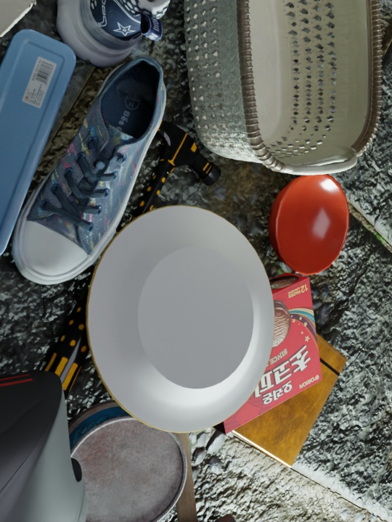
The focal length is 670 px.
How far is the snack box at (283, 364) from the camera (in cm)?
76.2
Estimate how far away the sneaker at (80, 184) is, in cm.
60.6
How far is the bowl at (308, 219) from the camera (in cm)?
79.4
